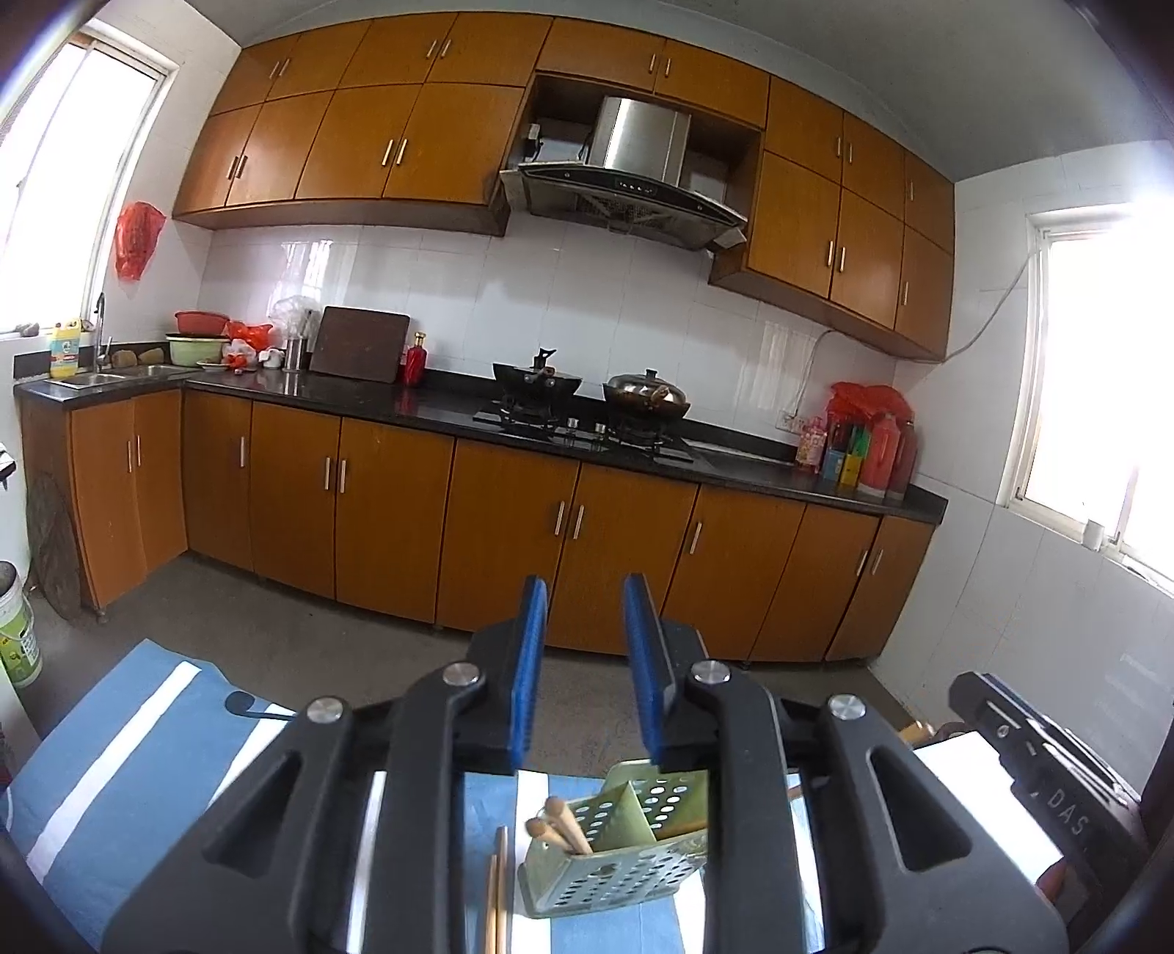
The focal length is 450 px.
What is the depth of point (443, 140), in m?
1.206
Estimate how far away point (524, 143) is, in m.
1.420
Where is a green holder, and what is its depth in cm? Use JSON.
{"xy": [624, 852], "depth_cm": 18.3}
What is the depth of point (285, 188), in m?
1.184
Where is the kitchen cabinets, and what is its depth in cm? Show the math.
Pixel: (507, 514)
Edge pixels: (444, 531), (560, 552)
Apparent size = √((560 - 444)² + (552 - 531)²) = 118 px
Real size ≈ 37.2 cm
Depth = focal length × real size / apparent size = 450 × 37.2 / 118 = 141.9 cm
